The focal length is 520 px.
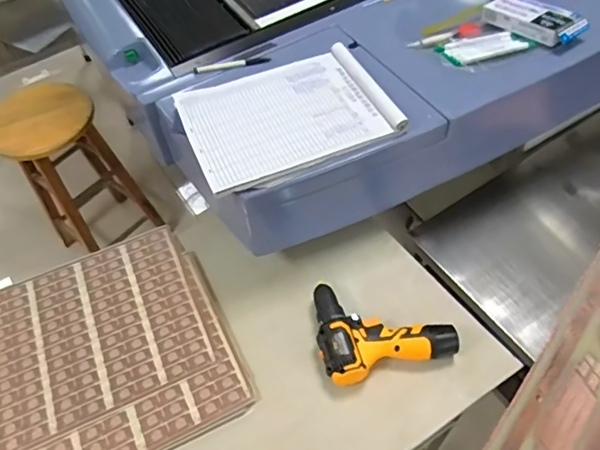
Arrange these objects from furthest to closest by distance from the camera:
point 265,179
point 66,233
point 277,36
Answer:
point 66,233
point 277,36
point 265,179

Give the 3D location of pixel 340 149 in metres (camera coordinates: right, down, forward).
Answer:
(0.059, -0.110, 0.750)

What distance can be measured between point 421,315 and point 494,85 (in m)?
0.393

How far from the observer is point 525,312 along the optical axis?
0.900 metres

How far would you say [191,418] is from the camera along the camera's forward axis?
2.475 ft

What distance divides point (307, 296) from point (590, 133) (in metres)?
0.771

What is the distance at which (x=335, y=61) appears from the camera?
858 mm

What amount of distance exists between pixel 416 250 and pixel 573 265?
29.1 cm

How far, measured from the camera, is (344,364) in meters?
0.750

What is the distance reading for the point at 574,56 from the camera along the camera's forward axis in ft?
2.894

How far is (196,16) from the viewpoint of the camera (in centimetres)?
98.8

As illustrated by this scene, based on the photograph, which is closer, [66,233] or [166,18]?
[166,18]

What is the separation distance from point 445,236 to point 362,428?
16.62 inches

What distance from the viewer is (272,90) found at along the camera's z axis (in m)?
0.832

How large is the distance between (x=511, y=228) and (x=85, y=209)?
57.28 inches

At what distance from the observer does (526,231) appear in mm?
1014

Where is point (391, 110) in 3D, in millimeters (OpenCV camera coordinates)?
(135, -170, 772)

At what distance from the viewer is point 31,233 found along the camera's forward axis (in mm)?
1944

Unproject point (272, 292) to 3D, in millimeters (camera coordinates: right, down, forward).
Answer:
(-46, 114, 879)

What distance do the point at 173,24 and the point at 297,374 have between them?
67.5 cm

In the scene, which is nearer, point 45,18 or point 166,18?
point 166,18

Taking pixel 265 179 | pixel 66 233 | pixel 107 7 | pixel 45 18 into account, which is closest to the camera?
pixel 265 179

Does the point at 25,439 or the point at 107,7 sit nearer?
the point at 25,439
